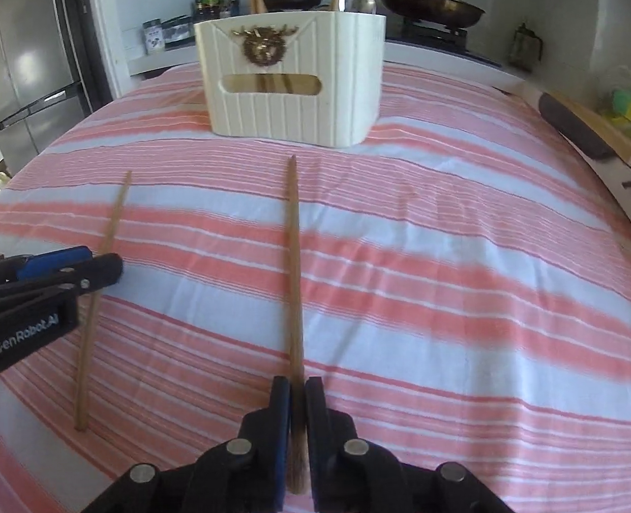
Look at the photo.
(1) Give the depth of the spot at pixel 299,380 relative to the camera. Answer in m. Leave out the unit.
Solution: 0.121
(2) Camera-to-spot at pixel 175,478 range, in m? Leave out the unit.
Solution: 0.057
(3) Estimate how far from the lens the spot at pixel 130,380 is. Answer in m. Leave out the unit.
Solution: 0.117
(4) Tell me which of the spot at pixel 198,451 and the spot at pixel 498,190 is more distant from the lens.
Solution: spot at pixel 498,190
(5) Need depth of the spot at pixel 159,396 from the camera. Answer in m. Leave out the unit.
Solution: 0.113
(6) What's the depth of the spot at pixel 83,332 in this frame, in m? Leave out the unit.
Solution: 0.133
(7) Straight-line distance, the spot at pixel 299,380 to the spot at pixel 159,396, in m? Leave out the unit.
Solution: 0.063
